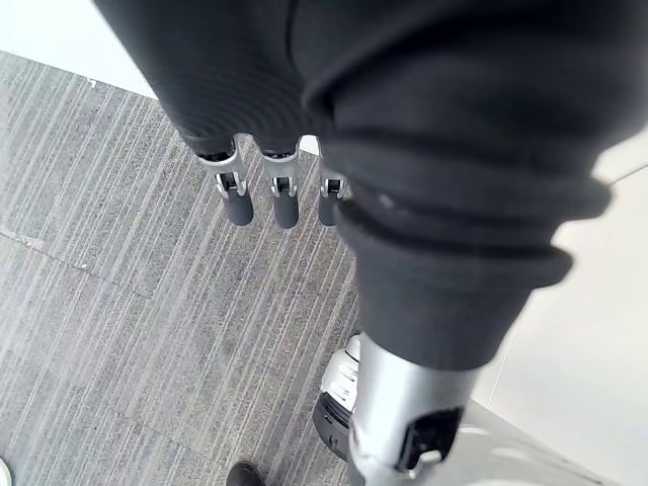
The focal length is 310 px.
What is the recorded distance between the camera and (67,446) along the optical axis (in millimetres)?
537

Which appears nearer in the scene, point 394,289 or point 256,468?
point 394,289

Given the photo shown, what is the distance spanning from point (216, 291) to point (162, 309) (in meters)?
0.101

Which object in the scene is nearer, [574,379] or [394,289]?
[394,289]

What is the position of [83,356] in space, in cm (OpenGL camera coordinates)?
(-44.9, -18.7, -55.0)

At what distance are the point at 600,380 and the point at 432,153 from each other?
1.017 ft

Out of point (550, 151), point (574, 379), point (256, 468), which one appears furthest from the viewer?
point (256, 468)

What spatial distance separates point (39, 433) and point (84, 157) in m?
0.516

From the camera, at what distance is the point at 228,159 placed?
147mm

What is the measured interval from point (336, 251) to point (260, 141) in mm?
460

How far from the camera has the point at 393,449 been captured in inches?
4.63

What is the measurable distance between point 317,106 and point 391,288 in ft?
0.166

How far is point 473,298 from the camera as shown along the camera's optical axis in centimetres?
7.7

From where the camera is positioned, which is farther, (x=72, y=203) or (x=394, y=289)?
(x=72, y=203)

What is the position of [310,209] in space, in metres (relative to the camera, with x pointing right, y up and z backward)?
(-0.042, 0.082, -0.572)

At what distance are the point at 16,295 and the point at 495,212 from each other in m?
0.806

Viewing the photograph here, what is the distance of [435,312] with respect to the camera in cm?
8.3

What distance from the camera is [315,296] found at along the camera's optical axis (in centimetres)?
54.8

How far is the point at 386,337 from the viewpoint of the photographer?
0.099m

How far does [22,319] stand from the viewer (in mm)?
562

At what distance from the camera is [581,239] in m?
0.346

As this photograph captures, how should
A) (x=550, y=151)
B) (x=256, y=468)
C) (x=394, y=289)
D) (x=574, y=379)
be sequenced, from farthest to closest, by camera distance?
(x=256, y=468), (x=574, y=379), (x=394, y=289), (x=550, y=151)

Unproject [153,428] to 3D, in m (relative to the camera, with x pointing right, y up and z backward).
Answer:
(-0.312, -0.306, -0.533)
